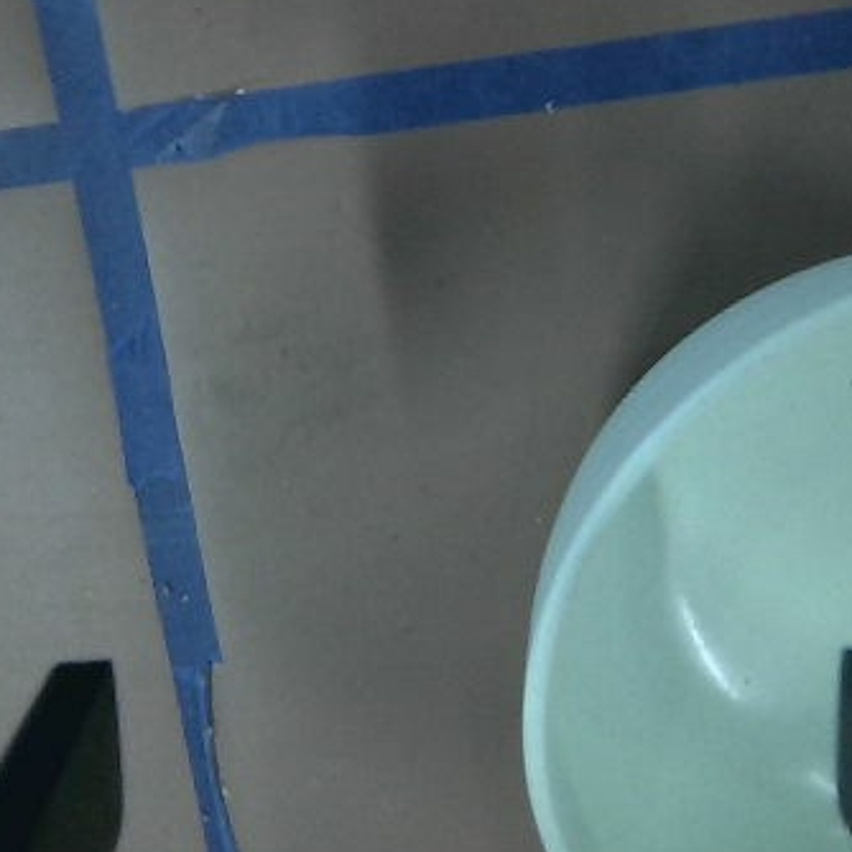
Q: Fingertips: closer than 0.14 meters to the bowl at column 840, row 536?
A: Yes.
